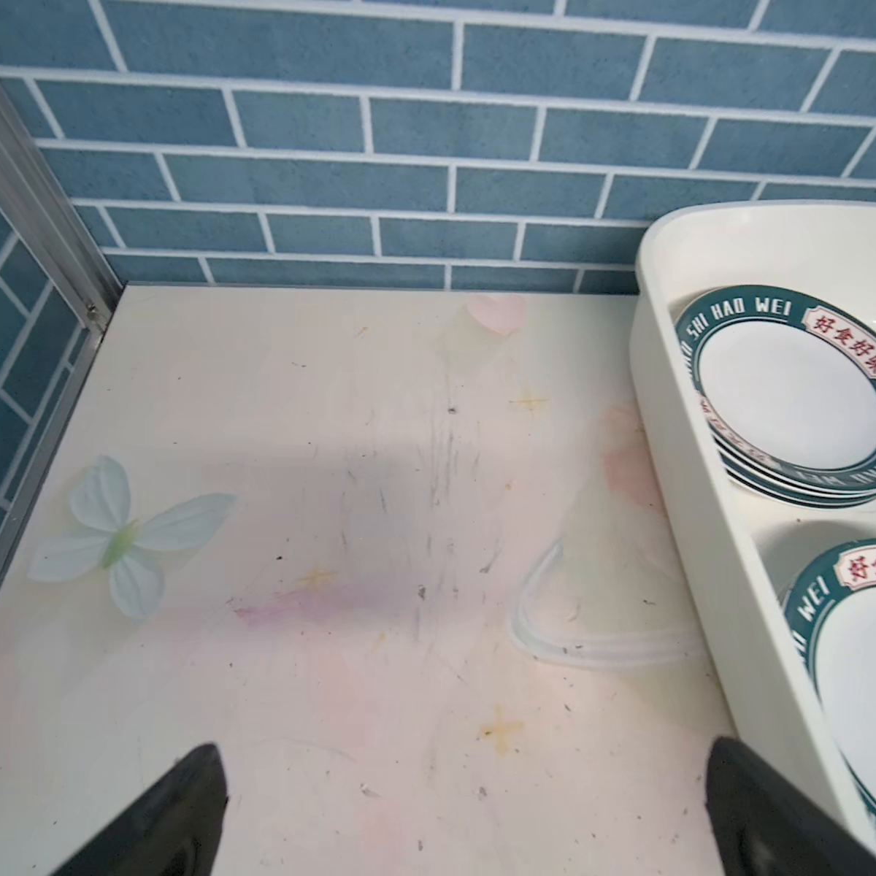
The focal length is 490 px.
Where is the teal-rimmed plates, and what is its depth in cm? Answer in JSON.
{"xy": [798, 395], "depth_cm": 36.9}
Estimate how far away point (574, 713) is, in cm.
26.9
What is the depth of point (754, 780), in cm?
7.7
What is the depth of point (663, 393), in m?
0.300
